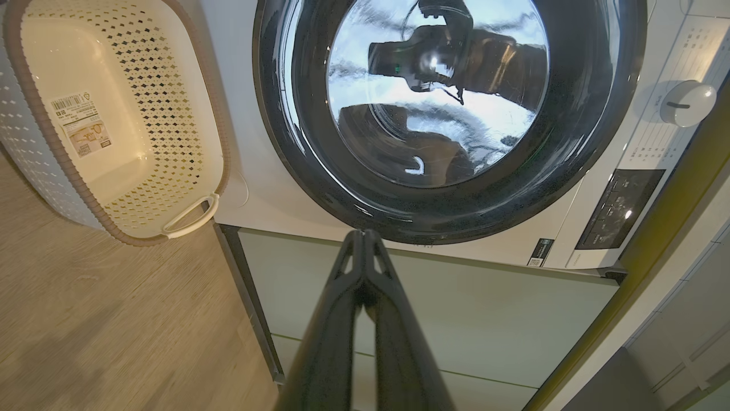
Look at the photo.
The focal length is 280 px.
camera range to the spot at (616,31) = 29.5 centimetres
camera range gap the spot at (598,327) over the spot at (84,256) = 14.1 centimetres
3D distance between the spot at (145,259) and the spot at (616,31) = 76.8 centimetres
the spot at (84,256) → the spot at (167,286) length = 18.4 centimetres
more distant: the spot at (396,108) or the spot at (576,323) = the spot at (576,323)
